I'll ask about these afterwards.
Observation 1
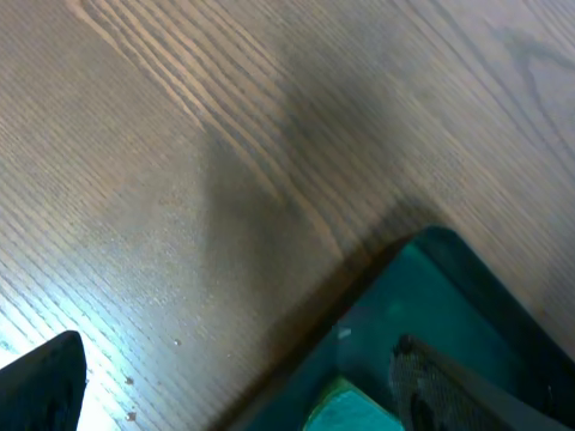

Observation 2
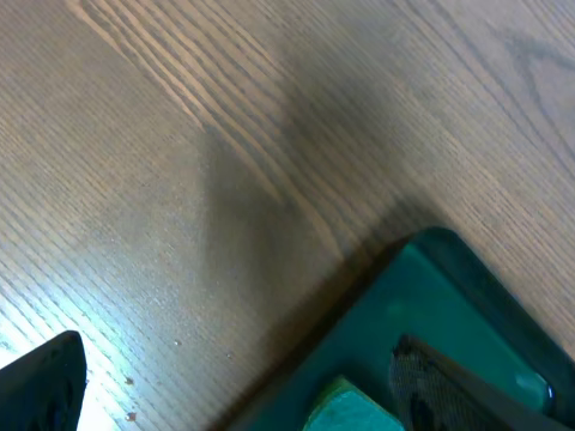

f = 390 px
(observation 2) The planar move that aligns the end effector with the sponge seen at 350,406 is 2.7 inches to the right and 5.3 inches down.
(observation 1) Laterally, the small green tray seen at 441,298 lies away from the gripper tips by 5.9 inches to the right.
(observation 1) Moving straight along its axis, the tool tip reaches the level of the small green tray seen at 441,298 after 6.3 inches.
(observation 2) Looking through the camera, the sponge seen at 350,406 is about 9.3 inches away.
